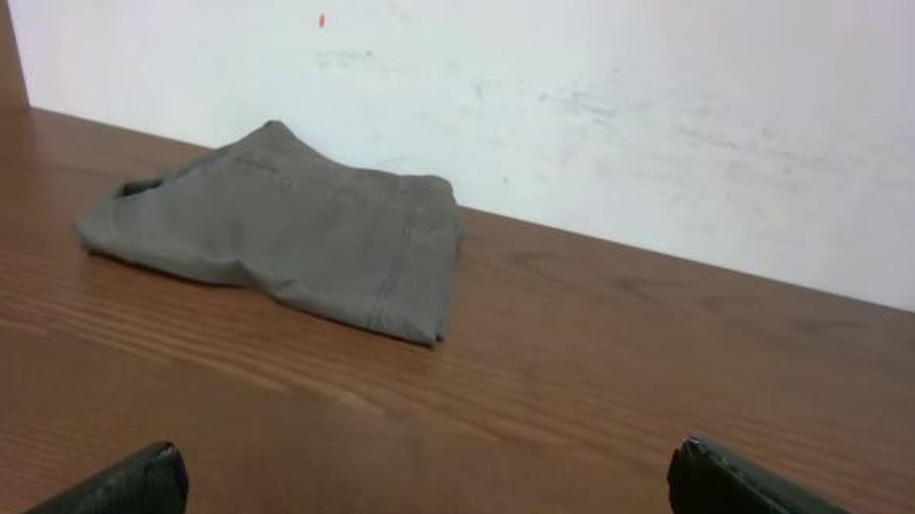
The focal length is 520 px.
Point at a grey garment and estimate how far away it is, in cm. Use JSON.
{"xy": [273, 220], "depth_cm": 41.0}
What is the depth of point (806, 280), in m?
0.600
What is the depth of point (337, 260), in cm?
40.6
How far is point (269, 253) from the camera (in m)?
0.397
